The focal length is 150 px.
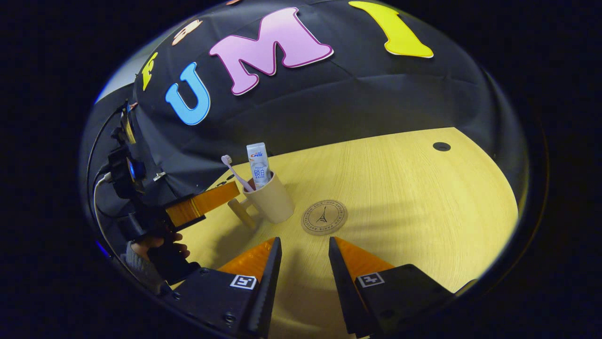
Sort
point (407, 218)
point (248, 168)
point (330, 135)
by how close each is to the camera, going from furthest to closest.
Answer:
point (248, 168), point (330, 135), point (407, 218)

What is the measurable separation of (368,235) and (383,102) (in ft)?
1.29

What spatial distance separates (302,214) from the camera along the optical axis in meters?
0.28

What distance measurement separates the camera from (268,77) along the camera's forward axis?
365 mm

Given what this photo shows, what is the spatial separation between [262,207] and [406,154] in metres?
0.35

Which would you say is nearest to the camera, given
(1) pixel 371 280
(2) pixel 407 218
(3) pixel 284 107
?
(1) pixel 371 280

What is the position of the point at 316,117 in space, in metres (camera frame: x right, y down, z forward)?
(0.048, -0.201, 0.450)

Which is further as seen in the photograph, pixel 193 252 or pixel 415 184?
pixel 193 252

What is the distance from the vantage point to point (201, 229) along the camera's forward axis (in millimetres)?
367

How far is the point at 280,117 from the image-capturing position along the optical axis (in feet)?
1.56

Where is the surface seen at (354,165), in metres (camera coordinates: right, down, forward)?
(0.128, -0.022, 0.351)

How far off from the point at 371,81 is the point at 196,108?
676 mm

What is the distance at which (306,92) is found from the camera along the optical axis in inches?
15.27

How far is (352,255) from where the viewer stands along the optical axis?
0.342 ft

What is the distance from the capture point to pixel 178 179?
0.78 metres

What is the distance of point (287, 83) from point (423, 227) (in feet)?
1.62

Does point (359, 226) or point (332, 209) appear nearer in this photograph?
point (359, 226)

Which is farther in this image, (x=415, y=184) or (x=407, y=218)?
(x=415, y=184)

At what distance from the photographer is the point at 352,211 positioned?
239 millimetres

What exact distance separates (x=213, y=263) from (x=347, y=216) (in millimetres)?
303

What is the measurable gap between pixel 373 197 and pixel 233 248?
11.89 inches

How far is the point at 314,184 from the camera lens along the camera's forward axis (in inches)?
13.94

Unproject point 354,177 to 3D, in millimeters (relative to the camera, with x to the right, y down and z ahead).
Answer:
(115, 10, 313)
